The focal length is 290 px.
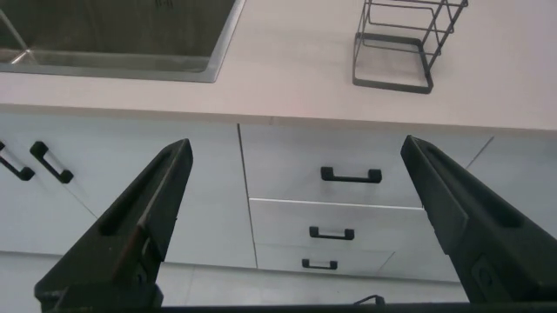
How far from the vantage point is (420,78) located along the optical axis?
0.428 meters

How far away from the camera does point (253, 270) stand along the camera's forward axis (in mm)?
954

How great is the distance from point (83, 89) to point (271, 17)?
329 millimetres

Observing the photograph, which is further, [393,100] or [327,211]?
[327,211]

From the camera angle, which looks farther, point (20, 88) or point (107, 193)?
point (107, 193)

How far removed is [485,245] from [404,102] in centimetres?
36.1

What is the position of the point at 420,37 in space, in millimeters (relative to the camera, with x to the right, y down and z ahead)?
(248, -216, 484)

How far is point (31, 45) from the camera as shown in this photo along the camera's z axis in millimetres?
741

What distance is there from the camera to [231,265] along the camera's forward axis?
0.875 m

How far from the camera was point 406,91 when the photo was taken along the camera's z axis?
0.412 meters

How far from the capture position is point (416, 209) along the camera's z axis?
56.1cm

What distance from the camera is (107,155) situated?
0.457 metres

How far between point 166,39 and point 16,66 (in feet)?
1.147

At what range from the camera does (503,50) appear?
0.466 m

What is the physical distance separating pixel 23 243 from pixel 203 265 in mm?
509

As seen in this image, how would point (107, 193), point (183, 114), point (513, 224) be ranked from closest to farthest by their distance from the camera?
point (513, 224) → point (183, 114) → point (107, 193)

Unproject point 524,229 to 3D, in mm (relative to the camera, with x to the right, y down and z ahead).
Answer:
(67, 18, 76)

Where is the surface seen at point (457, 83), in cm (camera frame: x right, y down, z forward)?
(27.2, -12.0, 42.2)

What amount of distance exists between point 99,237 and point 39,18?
2.970 ft

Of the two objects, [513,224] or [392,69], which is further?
[392,69]

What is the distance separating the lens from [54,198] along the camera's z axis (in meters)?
0.580

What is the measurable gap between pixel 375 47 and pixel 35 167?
0.627 meters

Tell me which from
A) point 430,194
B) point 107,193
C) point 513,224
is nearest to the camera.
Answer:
point 513,224
